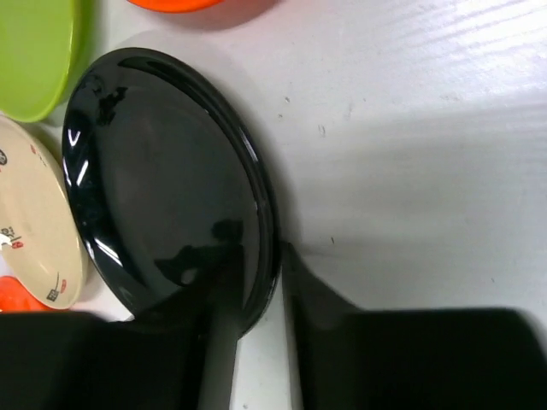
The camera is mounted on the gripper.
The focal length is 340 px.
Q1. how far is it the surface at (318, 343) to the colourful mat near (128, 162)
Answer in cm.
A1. not in the image

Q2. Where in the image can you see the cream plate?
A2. (30, 213)

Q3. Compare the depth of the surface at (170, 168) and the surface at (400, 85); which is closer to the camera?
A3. the surface at (400, 85)

